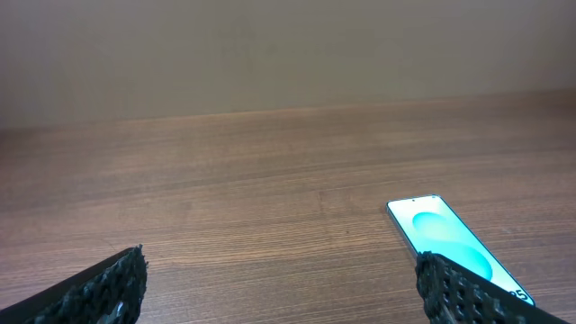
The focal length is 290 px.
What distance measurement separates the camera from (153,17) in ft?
1.63

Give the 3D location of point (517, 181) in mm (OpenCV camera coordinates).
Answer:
(303, 24, 382)

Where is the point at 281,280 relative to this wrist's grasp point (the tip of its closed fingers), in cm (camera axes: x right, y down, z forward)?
(-0.6, 7.5, 17.4)

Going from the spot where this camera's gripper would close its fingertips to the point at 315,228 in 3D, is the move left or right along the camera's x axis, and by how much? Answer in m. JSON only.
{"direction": "right", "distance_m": 0.031}

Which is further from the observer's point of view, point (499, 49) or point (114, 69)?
point (499, 49)

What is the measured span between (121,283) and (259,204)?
27.9cm

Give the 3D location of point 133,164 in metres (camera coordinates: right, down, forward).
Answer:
(-0.237, 0.002, 0.445)

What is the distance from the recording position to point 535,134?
0.48 metres

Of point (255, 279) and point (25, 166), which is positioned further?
point (25, 166)

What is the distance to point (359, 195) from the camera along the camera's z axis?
367mm

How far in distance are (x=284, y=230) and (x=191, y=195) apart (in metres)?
0.14

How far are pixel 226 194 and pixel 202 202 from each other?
31 mm

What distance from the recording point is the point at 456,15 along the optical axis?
54.7cm

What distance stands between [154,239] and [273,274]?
139 mm

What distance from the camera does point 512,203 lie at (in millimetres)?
345

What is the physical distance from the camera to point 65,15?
48.2cm

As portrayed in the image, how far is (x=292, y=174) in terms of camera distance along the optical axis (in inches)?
16.22

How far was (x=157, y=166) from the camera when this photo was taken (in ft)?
1.44

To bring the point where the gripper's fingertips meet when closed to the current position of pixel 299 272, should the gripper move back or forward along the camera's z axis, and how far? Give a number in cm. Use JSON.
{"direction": "forward", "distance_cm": 18.0}

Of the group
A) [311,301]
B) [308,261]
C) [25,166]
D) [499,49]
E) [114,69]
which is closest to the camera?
[311,301]

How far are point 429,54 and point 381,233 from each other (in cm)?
43.9

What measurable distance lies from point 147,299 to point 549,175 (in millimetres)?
506

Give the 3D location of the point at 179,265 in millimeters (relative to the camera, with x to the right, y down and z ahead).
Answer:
(-107, 101, 286)

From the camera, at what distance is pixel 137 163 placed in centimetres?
44.7

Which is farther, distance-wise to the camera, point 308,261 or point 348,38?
point 348,38

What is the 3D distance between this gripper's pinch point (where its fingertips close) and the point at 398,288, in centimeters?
20.5

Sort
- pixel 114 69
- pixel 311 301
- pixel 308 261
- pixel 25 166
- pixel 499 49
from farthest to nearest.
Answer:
pixel 499 49 → pixel 114 69 → pixel 25 166 → pixel 308 261 → pixel 311 301
